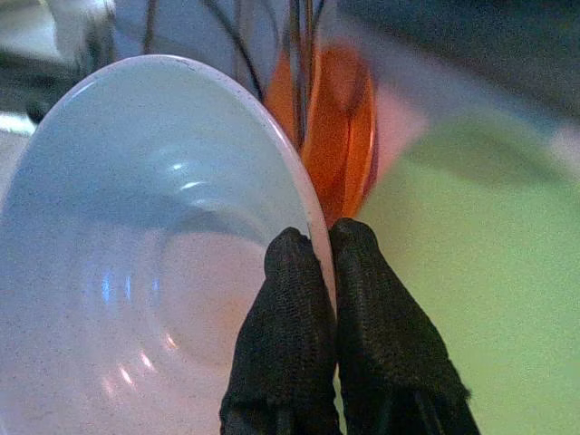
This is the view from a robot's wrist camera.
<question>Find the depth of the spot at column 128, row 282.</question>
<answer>approximately 16.3cm</answer>
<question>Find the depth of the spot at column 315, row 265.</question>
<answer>approximately 7.7cm</answer>
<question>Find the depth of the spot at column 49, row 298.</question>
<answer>approximately 15.7cm</answer>
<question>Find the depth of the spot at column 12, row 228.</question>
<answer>approximately 14.7cm</answer>
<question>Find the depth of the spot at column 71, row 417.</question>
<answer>approximately 14.5cm</answer>
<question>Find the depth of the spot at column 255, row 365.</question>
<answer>approximately 6.1cm</answer>
